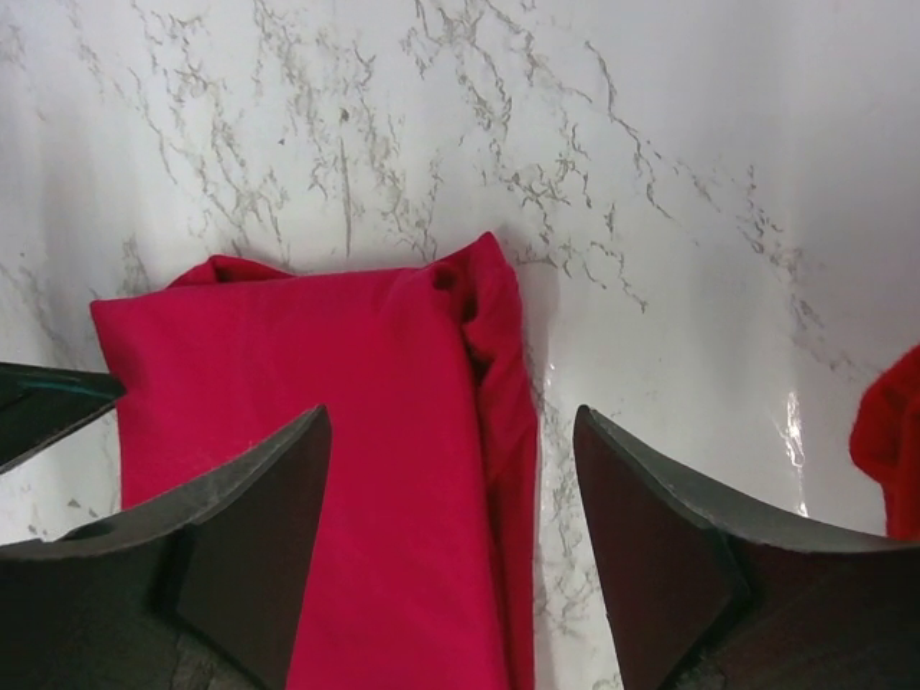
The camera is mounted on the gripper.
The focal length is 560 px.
How far apart sideways are the gripper tips and the cloth seen at (x=410, y=352), and in what direction? Reply in plain English. Just about 0.6 in left.
What's the approach-axis offset to the cloth seen at (x=410, y=352) from the fingertips? Reply in plain English. Around 2.1 in to go.
